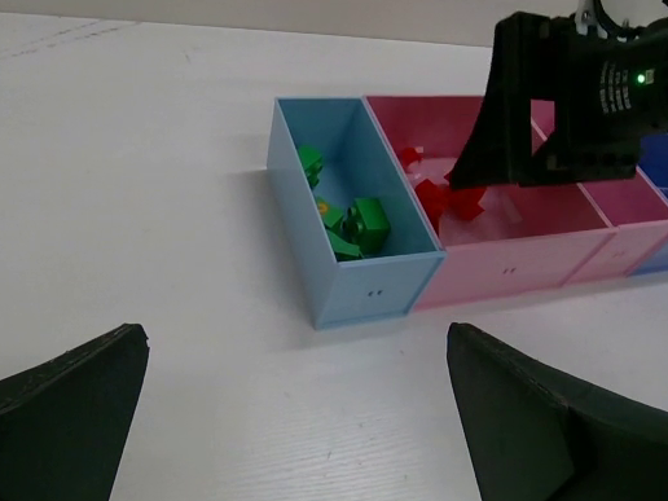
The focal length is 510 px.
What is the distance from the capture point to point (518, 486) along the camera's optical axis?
0.098 m

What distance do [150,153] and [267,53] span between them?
0.206m

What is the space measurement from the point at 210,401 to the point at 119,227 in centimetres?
15.4

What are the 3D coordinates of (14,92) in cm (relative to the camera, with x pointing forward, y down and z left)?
(43.9, -13.9, 28.1)

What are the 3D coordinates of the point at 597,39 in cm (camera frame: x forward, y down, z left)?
(31.3, -12.5, -15.7)

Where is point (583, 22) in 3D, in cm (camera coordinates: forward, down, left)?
(31.2, -13.5, -14.8)

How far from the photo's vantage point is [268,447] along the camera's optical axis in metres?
0.294

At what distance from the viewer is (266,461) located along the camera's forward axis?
0.288 m

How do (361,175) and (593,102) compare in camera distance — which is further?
(361,175)

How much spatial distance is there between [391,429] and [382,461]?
0.88 inches

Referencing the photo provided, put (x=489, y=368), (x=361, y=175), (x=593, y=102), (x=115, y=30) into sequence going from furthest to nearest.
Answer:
(x=115, y=30), (x=361, y=175), (x=593, y=102), (x=489, y=368)

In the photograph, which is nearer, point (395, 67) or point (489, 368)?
point (489, 368)

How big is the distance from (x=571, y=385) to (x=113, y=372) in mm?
105

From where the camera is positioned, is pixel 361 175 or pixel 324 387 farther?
pixel 361 175

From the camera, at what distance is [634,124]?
0.965 feet

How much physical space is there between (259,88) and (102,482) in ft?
1.501

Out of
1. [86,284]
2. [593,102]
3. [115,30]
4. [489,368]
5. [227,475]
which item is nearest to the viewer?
[489,368]

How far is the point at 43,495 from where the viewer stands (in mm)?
91

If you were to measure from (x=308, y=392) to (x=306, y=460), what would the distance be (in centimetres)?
4.3

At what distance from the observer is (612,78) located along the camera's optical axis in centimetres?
29.5

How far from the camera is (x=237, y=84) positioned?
514 millimetres

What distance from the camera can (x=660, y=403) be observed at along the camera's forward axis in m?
0.379

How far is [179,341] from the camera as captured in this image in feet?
1.063
